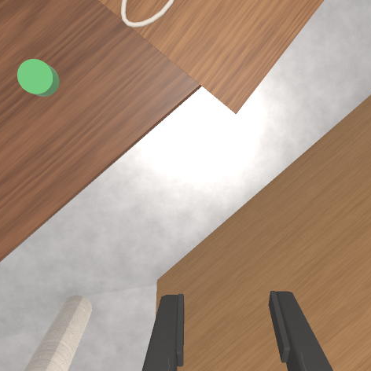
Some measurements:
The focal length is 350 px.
How far ahead, along the approach direction, is the cylinder from the gripper fingers? 26.5 centimetres
sideways offset the cylinder vs gripper 16.1 centimetres left
